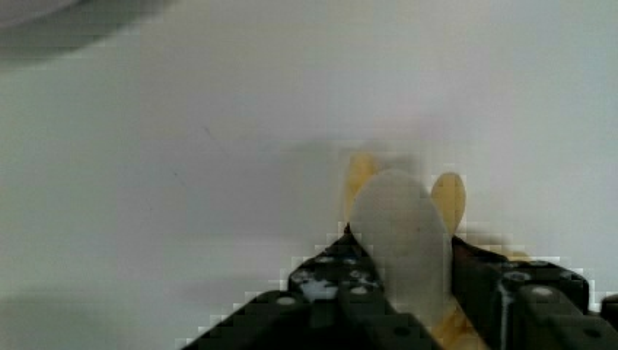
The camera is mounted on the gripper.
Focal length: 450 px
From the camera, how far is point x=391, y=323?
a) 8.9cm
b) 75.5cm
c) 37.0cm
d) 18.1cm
a) 8.9cm
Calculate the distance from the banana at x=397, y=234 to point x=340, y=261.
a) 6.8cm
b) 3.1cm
b) 3.1cm
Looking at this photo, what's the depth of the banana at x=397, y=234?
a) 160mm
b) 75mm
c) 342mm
a) 160mm
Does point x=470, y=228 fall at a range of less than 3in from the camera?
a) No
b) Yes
a) No
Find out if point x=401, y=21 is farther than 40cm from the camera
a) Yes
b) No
b) No
